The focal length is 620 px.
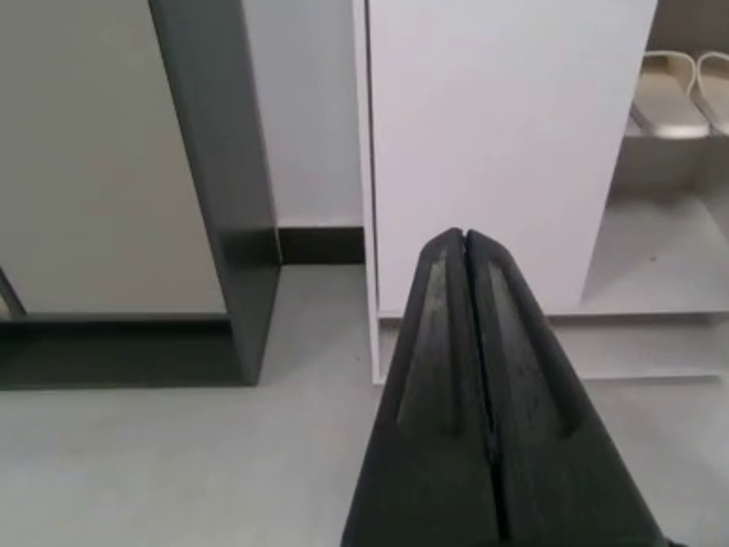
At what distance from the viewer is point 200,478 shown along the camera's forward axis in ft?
2.73

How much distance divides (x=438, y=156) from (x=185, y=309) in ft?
1.29

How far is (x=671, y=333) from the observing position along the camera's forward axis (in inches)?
36.45

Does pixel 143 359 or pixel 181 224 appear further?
pixel 143 359

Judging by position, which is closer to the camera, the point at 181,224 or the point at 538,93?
the point at 538,93

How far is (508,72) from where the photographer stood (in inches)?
23.79

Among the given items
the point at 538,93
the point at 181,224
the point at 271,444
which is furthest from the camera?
the point at 271,444

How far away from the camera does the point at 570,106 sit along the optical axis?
2.049 feet

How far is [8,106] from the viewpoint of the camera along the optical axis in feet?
2.12

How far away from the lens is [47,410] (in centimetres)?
92.1

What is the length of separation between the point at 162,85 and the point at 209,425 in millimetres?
482

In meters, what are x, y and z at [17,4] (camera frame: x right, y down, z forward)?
(-0.314, -0.244, 0.581)

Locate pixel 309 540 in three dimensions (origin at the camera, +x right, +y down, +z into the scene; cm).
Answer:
(-6.9, 32.9, 76.3)

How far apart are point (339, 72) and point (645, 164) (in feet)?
1.71

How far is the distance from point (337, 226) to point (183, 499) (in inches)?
20.05

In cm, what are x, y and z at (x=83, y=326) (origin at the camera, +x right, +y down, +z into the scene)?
(-42.9, 8.1, 97.4)

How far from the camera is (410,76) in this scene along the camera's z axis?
1.996ft

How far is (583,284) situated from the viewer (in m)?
0.78

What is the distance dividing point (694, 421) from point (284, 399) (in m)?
0.60

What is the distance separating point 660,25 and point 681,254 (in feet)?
1.08

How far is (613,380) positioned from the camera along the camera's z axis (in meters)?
0.93

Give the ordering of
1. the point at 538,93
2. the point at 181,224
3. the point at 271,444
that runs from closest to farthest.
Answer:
the point at 538,93
the point at 181,224
the point at 271,444
